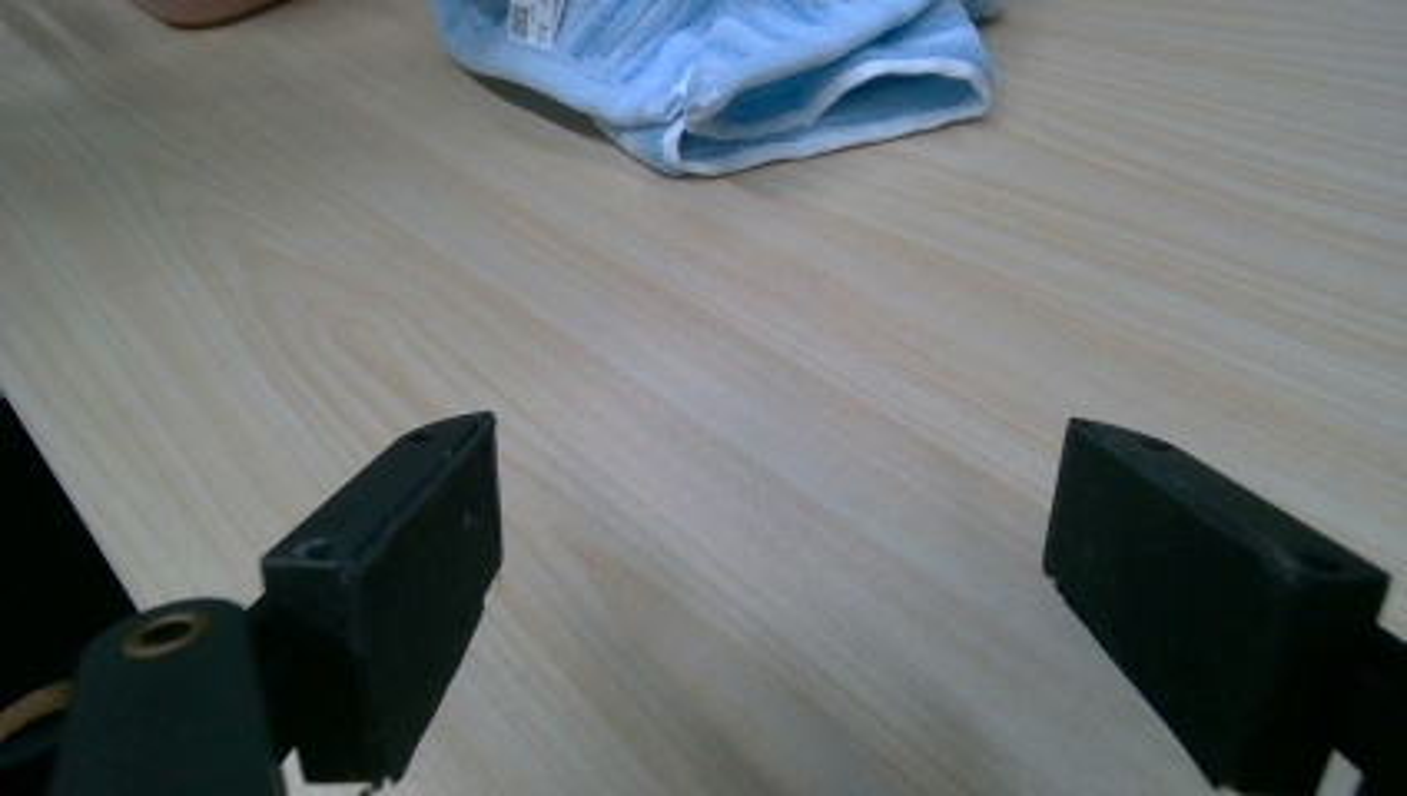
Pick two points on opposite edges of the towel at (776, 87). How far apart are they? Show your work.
Physical size ≈ 14.3 cm
Edge pixels: (529, 87), (990, 87)
Size in the image = 990 - 529 = 461 px
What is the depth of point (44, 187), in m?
0.256
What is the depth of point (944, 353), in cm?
16.8
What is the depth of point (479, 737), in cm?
12.5
